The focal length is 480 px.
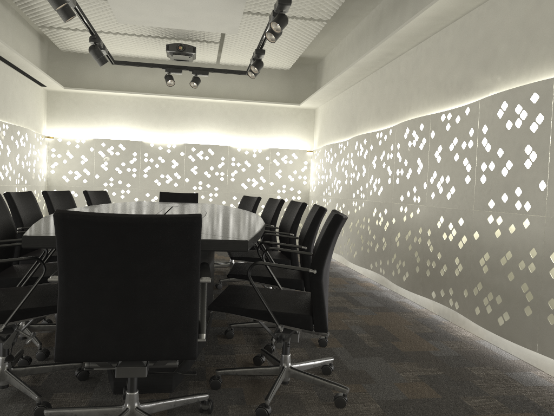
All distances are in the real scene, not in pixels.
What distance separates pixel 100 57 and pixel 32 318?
10.0ft

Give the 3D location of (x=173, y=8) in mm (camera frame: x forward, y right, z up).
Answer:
(3590, -771, 1492)

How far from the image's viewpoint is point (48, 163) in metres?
6.35

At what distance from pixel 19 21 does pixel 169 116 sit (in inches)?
82.2

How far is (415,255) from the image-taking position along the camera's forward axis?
3582mm

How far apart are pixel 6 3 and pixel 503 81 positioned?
193 inches

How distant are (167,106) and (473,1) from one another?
184 inches

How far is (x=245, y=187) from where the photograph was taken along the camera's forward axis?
273 inches

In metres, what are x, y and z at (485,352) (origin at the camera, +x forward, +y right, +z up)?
(2.60, 1.13, -0.78)

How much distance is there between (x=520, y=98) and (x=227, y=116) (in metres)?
4.87

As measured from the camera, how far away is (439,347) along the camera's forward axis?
265cm

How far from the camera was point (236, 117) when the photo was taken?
6.87 m

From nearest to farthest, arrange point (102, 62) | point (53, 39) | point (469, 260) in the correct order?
point (469, 260) < point (102, 62) < point (53, 39)

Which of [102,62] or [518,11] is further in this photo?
[102,62]

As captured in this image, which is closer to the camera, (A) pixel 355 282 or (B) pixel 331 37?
(A) pixel 355 282

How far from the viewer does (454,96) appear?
3.25 metres

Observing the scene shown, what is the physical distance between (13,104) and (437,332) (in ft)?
16.1

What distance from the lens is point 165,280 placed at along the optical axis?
144 centimetres

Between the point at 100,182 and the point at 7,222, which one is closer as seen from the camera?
the point at 7,222

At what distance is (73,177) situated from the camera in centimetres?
639

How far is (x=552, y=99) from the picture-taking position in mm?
2247

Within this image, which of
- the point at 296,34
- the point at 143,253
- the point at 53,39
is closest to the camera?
the point at 143,253

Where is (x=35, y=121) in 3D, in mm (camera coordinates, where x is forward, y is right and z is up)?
(6035, -3032, 1085)
